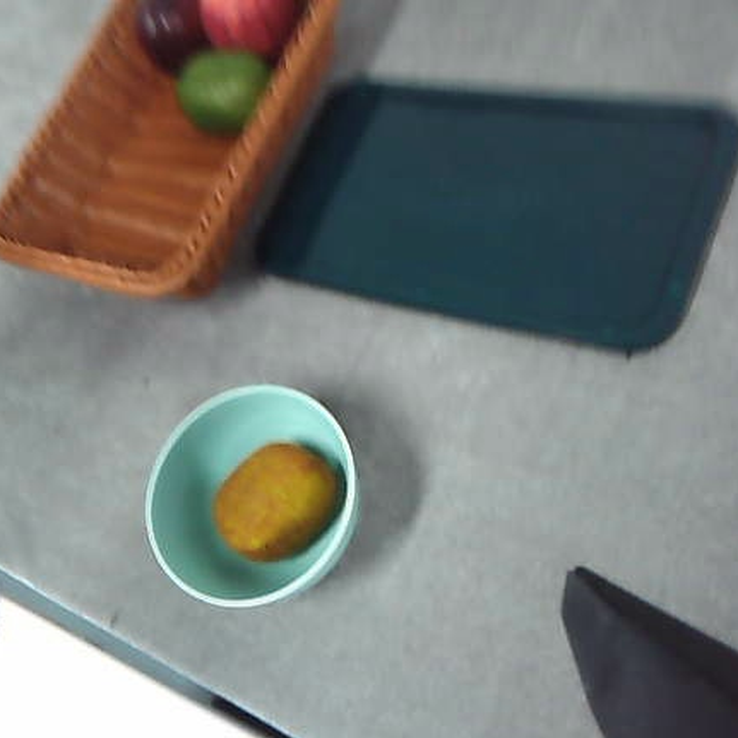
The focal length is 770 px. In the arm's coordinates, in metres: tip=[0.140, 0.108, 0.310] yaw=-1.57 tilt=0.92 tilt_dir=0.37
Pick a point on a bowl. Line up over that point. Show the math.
Bowl: at (189, 497)
Where the gripper would land: (539, 735)
Offset right in the picture ~ -0.172 m
Offset up in the picture ~ 0.125 m
Picture right, in the arm's axes = (cos(yaw), sin(yaw)) = (cos(-1.57), sin(-1.57)) = (0.001, -1.000)
Picture up, in the arm's axes = (-sin(yaw), cos(yaw)) = (1.000, 0.001)
Move = offset right * picture right + offset up * picture up = -0.172 * (0.001, -1.000) + 0.125 * (1.000, 0.001) = (0.125, 0.172) m
Goal = tip + move = (0.140, 0.108) + (0.125, 0.172) = (0.265, 0.280) m
Length of the move = sqrt(0.125**2 + 0.172**2) = 0.213 m
Lined up before moving (within 0.02 m)? 0.213 >= 0.02, so no
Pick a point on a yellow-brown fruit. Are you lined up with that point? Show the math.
Yellow-brown fruit: at (278, 500)
Where the gripper would land: (539, 735)
Offset right in the picture ~ -0.111 m
Offset up in the picture ~ 0.112 m
Picture right, in the arm's axes = (cos(yaw), sin(yaw)) = (cos(-1.57), sin(-1.57)) = (0.001, -1.000)
Picture up, in the arm's axes = (-sin(yaw), cos(yaw)) = (1.000, 0.001)
Move = offset right * picture right + offset up * picture up = -0.111 * (0.001, -1.000) + 0.112 * (1.000, 0.001) = (0.112, 0.111) m
Goal = tip + move = (0.140, 0.108) + (0.112, 0.111) = (0.252, 0.219) m
Length of the move = sqrt(0.112**2 + 0.111**2) = 0.158 m
Lined up (within 0.02 m)? 0.158 >= 0.02, so no
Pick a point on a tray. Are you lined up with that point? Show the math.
Tray: at (505, 206)
Where the gripper would land: (539, 735)
Offset right in the picture ~ 0.023 m, after correcting for the viewing angle (in raw pixels, the point is left of the landing spot)
Offset up in the picture ~ 0.293 m
Picture right, in the arm's axes = (cos(yaw), sin(yaw)) = (cos(-1.57), sin(-1.57)) = (0.001, -1.000)
Picture up, in the arm's axes = (-sin(yaw), cos(yaw)) = (1.000, 0.001)
Move = offset right * picture right + offset up * picture up = 0.023 * (0.001, -1.000) + 0.293 * (1.000, 0.001) = (0.293, -0.023) m
Goal = tip + move = (0.140, 0.108) + (0.293, -0.023) = (0.433, 0.085) m
Length of the move = sqrt(0.293**2 + (-0.023)**2) = 0.294 m
Lined up (within 0.02 m)? 0.294 >= 0.02, so no
